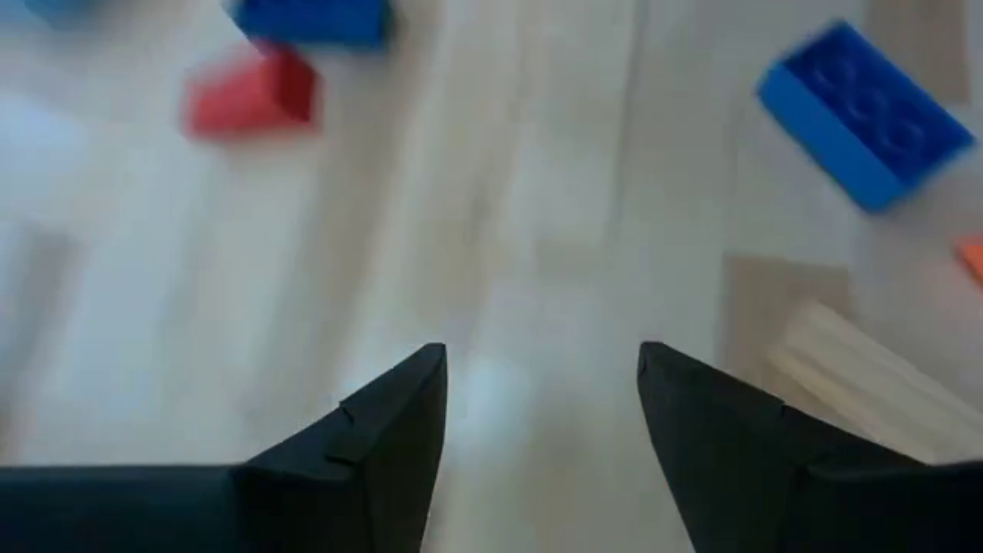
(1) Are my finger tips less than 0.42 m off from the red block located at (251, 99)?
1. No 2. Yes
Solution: 2
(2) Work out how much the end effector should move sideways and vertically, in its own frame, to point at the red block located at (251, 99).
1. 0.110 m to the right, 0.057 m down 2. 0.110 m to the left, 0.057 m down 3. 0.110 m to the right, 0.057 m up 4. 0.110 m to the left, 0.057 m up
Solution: 4
